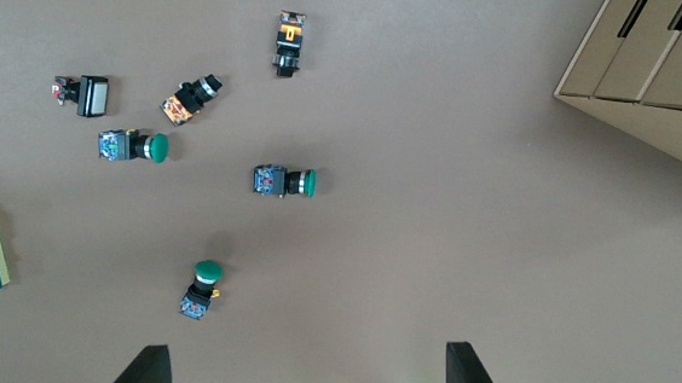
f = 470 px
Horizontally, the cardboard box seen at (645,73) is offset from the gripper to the right.
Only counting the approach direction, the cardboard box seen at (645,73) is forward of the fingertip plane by 297mm.
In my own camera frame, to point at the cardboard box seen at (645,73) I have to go up.
